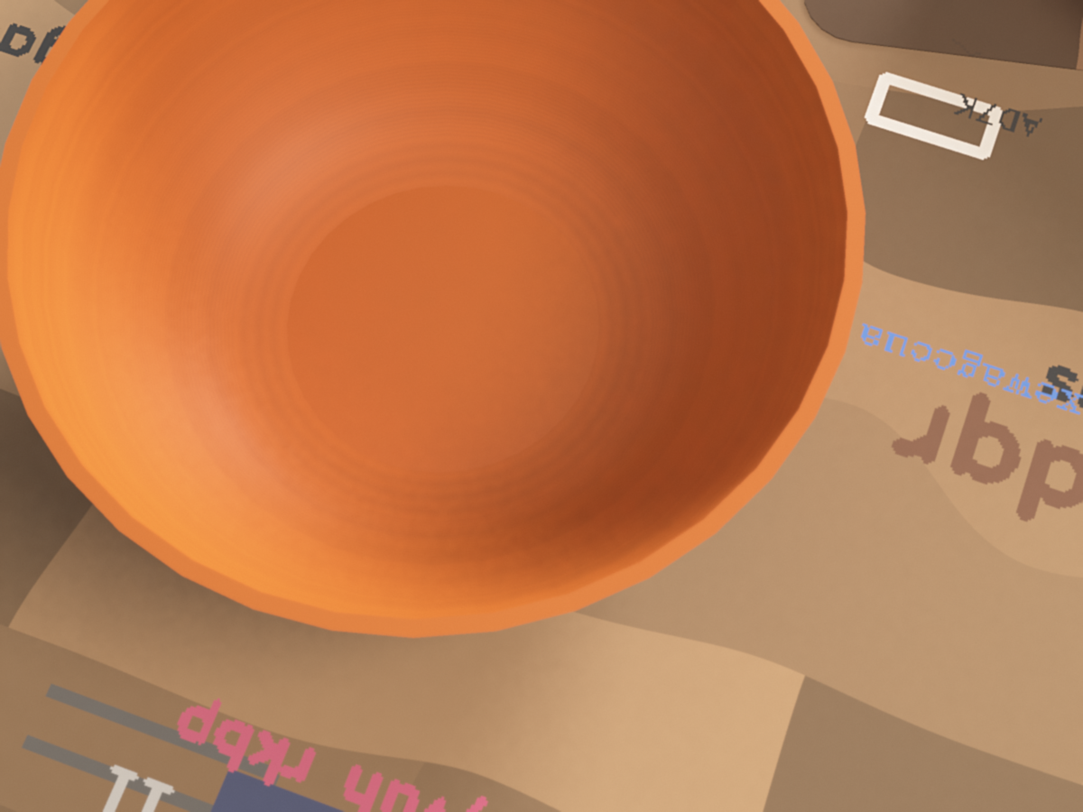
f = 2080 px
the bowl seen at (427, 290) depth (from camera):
40cm
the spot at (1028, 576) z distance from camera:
38cm
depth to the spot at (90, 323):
37cm
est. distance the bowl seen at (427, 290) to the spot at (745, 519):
8cm
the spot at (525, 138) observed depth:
41cm
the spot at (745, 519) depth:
39cm
